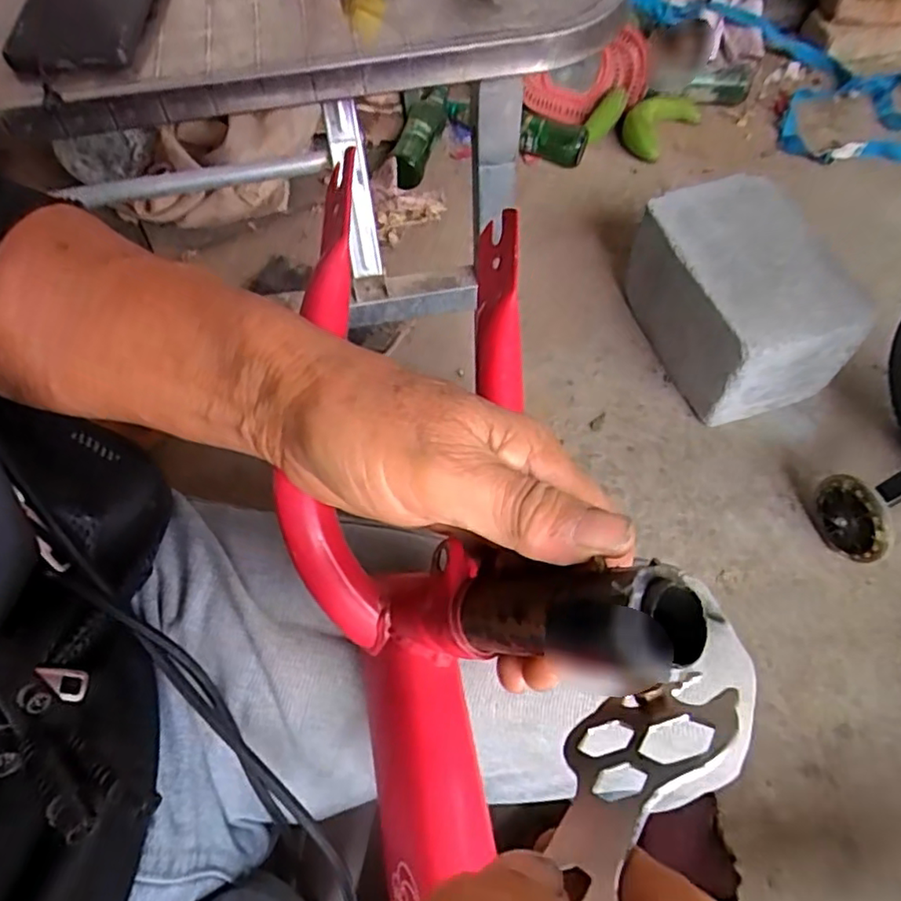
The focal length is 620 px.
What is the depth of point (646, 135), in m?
1.037
